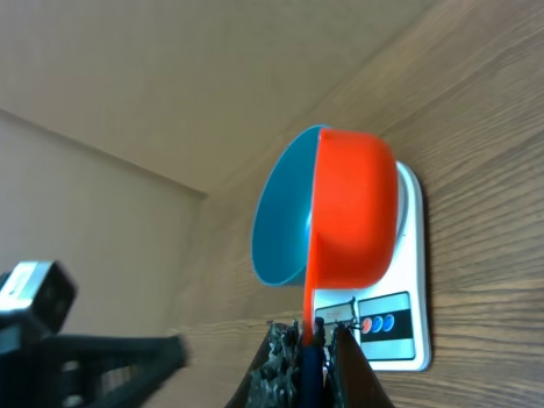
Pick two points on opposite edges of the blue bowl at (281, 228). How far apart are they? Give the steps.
Actual size ≈ 15.9 cm
Edges: (274, 284), (293, 140)
Size in pixels = √((293 − 274)² + (284 − 140)²) = 145 px
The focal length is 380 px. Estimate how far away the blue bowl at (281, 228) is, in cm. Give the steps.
Distance = focal length × actual size ÷ size in pixels = 380 × 15.9 ÷ 145 = 41.7 cm
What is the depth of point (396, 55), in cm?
50.6
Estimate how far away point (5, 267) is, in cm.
80.8
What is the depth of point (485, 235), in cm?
30.4
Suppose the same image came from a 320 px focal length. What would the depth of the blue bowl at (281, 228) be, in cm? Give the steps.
Distance = focal length × actual size ÷ size in pixels = 320 × 15.9 ÷ 145 = 35.1 cm
